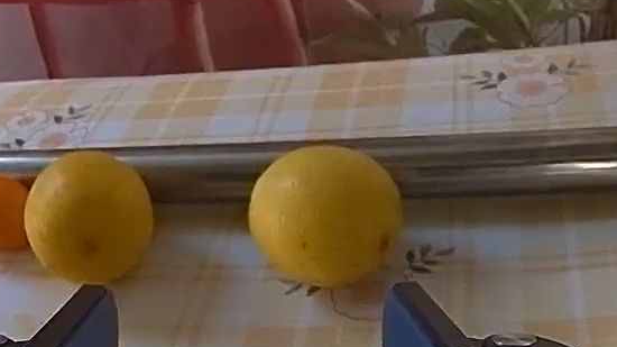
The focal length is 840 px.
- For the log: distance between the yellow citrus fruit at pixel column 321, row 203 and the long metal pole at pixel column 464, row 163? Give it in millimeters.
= 76
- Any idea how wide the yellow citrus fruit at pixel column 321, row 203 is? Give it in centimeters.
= 5.6
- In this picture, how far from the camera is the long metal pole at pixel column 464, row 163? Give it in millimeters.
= 344
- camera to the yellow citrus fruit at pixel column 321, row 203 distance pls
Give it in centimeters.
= 30.5
